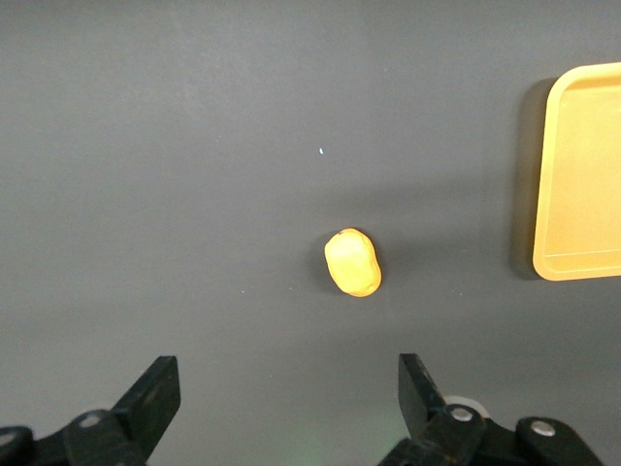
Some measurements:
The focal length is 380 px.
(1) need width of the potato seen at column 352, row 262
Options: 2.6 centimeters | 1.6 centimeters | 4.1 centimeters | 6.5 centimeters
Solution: 6.5 centimeters
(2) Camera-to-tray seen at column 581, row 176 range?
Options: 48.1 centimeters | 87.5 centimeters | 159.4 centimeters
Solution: 48.1 centimeters
